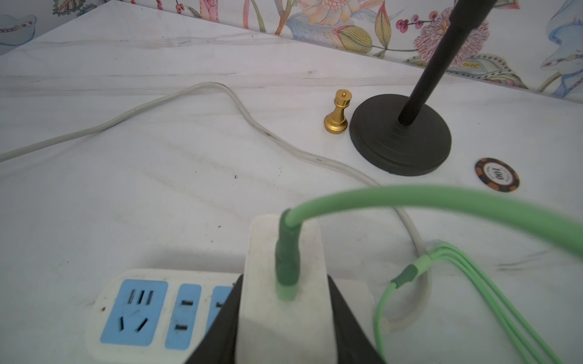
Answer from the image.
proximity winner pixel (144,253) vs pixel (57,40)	Pixel (144,253)
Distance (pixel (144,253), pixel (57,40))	449 mm
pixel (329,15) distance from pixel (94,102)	382 mm
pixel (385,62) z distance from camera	332 mm
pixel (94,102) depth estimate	281 mm
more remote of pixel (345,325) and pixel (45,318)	Pixel (45,318)
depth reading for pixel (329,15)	349 mm
